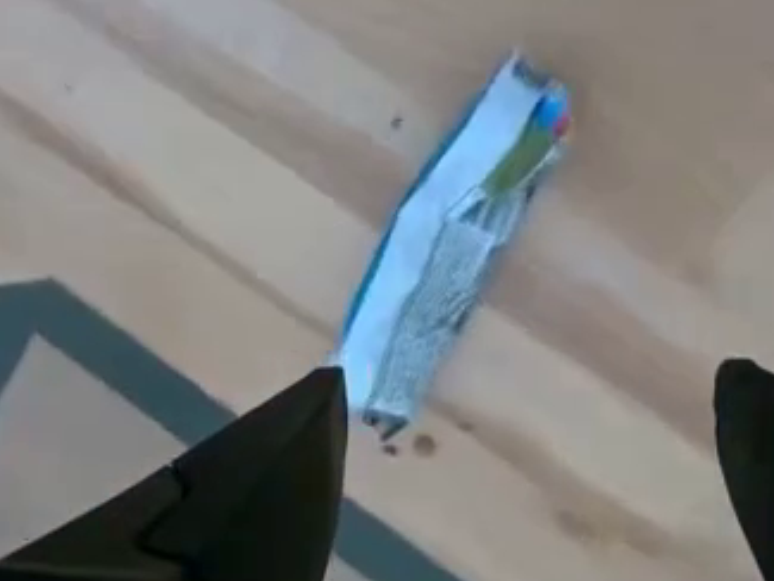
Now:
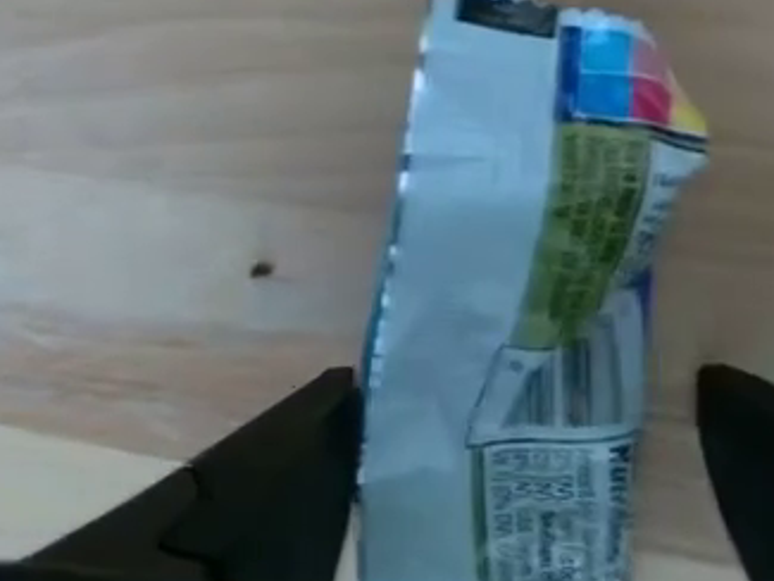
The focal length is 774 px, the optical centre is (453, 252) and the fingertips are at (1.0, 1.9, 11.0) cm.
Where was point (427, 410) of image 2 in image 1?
[436, 199]
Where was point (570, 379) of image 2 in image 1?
[489, 211]
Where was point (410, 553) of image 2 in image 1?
[405, 253]
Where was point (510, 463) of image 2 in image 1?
[454, 232]
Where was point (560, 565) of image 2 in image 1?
[455, 278]
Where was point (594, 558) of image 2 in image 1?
[467, 283]
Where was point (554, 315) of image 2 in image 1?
[496, 183]
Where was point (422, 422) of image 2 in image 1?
[436, 207]
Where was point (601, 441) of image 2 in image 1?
[490, 240]
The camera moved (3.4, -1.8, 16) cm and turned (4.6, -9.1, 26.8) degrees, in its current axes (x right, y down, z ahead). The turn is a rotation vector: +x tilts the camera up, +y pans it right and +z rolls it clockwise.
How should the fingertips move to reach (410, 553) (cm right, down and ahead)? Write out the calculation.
Match in image 1: (405, 253)
Lens distortion: small
Without the rotation = (405, 253) rotated by (-4.6, 9.1, -26.8) degrees = (544, 307)
Disparity in y = 307 - 553 = -246 px
Pixels from centre = 307 - 252 = 55 px
Depth = (focal length * move down - pixels from centre * move ahead) / disparity = (774 * (-1.8) - 55 * 16) / (-246) = (-1393.2 - 880) / (-246) = -2273.2 / (-246) = 9.2 cm
Right of the camera = (x - centre x) * depth / focal length = (410 - 453) * 9.2 / 774 = -0.5 cm
Down from the camera = (y - centre y) * depth / focal length = (553 - 252) * 9.2 / 774 = 3.6 cm
Offset = (right, down, depth) - fingertips = (-0.5, 3.6, 9.2) - (1.0, 1.9, 11.0) = (-1.5, 1.7, -1.8) cm
Between the fingers? maybe
